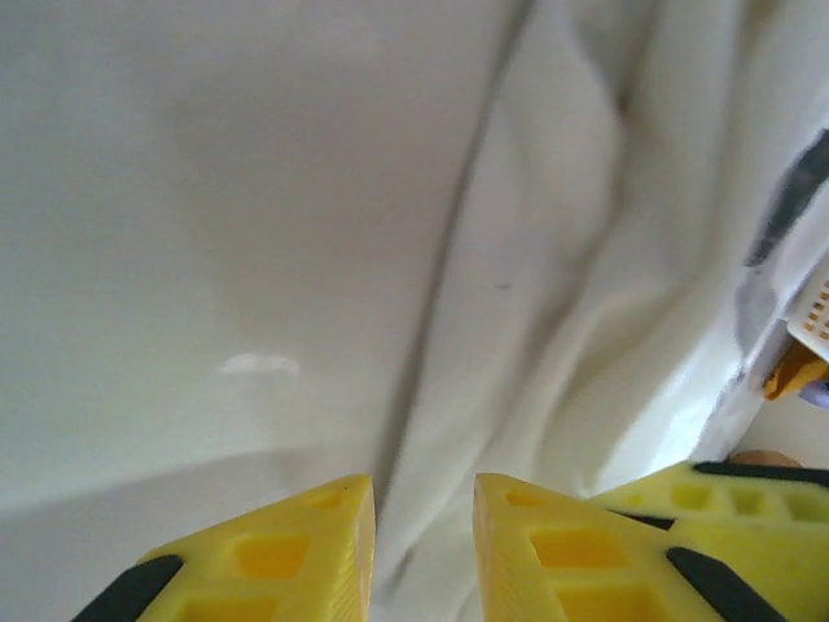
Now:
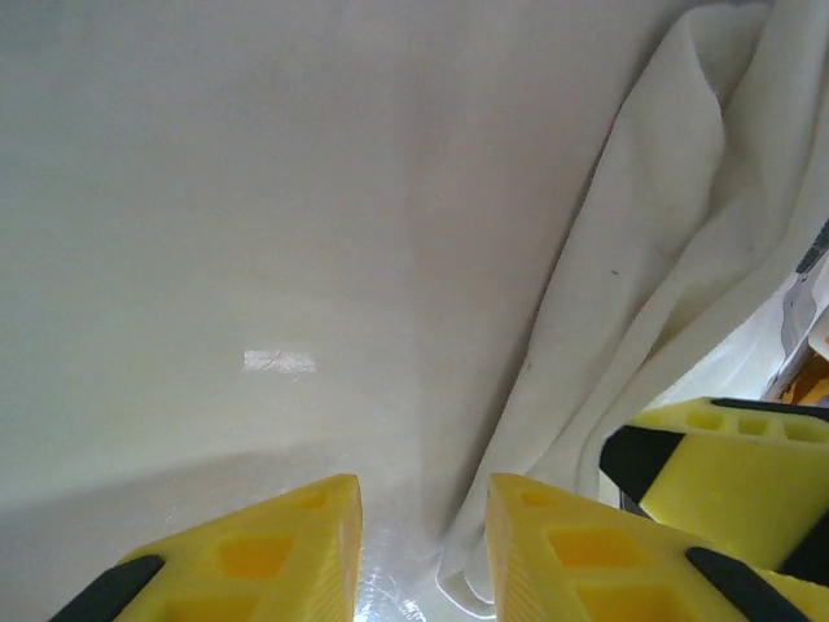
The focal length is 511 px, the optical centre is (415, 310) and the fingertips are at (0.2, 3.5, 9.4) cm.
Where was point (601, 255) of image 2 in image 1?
[492, 261]
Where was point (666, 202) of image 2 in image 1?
[560, 201]
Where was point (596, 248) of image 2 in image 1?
[483, 253]
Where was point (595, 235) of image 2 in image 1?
[480, 238]
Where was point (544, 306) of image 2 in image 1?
[433, 329]
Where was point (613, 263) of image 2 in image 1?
[507, 271]
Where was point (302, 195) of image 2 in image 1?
out of view
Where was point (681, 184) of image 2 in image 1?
[575, 177]
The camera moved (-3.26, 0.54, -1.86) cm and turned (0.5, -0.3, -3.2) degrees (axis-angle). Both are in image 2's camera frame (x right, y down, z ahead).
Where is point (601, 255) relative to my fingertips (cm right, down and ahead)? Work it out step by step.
Same point in image 1: (492, 261)
Lens distortion: small
With the camera's turn undone = (492, 261) rotated by (-0.5, 0.3, 3.2) degrees = (497, 270)
Disparity in x = 497 - 601 = -104 px
Pixels from centre = 497 - 415 = 82 px
Depth = (focal length * move right - pixels from centre * move ahead) / disparity = (511 * (-3.26) - 82 * (-1.86)) / (-104) = (-1665.86 - (-152.52)) / (-104) = -1513.34 / (-104) = 14.6 cm
Right of the camera = (x - centre x) * depth / focal length = (601 - 415) * 14.6 / 511 = 5.3 cm
Down from the camera = (y - centre y) * depth / focal length = (255 - 310) * 14.6 / 511 = -1.6 cm
Offset = (right, down, depth) - fingertips = (5.3, -1.6, 14.6) - (0.2, 3.5, 9.4) = (5.1, -5.1, 5.2) cm
Between the fingers? no
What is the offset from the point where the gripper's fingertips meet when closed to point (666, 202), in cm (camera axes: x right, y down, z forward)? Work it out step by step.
Same point in image 1: (560, 201)
Lens distortion: small
With the camera's turn undone = (560, 201) rotated by (-0.5, 0.3, 3.2) degrees = (568, 214)
Disparity in x = 568 - 666 = -98 px
Pixels from centre = 568 - 415 = 153 px
Depth = (focal length * move right - pixels from centre * move ahead) / disparity = (511 * (-3.26) - 153 * (-1.86)) / (-98) = (-1665.86 - (-284.58)) / (-98) = -1381.28 / (-98) = 14.1 cm
Right of the camera = (x - centre x) * depth / focal length = (666 - 415) * 14.1 / 511 = 6.9 cm
Down from the camera = (y - centre y) * depth / focal length = (202 - 310) * 14.1 / 511 = -3.0 cm
Offset = (right, down, depth) - fingertips = (6.9, -3.0, 14.1) - (0.2, 3.5, 9.4) = (6.7, -6.5, 4.7) cm
Between the fingers? no
